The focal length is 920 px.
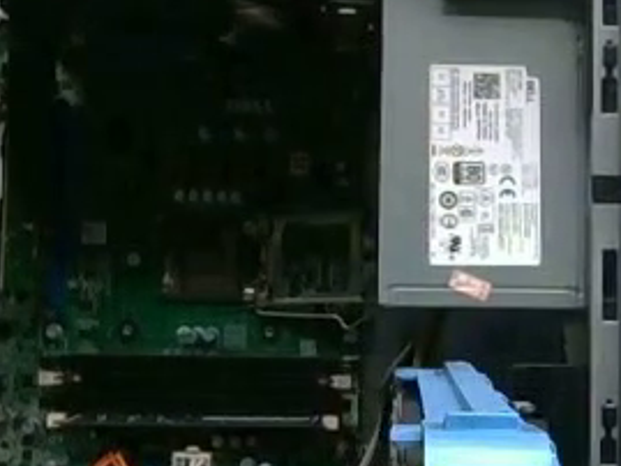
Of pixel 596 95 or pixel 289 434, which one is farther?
pixel 289 434

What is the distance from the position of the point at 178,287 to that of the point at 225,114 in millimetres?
96

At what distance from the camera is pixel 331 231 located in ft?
1.594

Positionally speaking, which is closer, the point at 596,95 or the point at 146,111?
the point at 596,95

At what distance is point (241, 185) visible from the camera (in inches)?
19.73

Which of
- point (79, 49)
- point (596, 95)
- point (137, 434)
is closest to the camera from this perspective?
point (596, 95)

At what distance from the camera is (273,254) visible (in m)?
0.492

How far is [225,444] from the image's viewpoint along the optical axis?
0.481m

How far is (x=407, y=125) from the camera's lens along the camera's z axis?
354 mm

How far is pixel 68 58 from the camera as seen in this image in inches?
20.28

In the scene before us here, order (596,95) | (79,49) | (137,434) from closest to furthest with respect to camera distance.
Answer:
(596,95), (137,434), (79,49)

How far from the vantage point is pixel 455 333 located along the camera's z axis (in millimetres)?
468

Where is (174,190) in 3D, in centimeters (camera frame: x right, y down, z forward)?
(-7.2, -2.3, 50.4)

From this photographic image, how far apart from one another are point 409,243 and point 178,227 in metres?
0.187

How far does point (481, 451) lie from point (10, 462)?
0.428 metres

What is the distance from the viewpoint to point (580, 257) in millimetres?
342

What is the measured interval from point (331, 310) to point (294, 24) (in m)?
0.154

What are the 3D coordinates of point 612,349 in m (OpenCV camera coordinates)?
(0.113, 0.043, 0.331)

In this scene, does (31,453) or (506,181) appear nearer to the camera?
(506,181)

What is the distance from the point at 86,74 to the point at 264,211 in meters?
0.122

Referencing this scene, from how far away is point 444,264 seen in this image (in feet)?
1.140

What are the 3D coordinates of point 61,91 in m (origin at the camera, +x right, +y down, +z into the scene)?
(-0.133, -0.076, 0.514)

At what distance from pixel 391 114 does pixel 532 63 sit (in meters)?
0.058
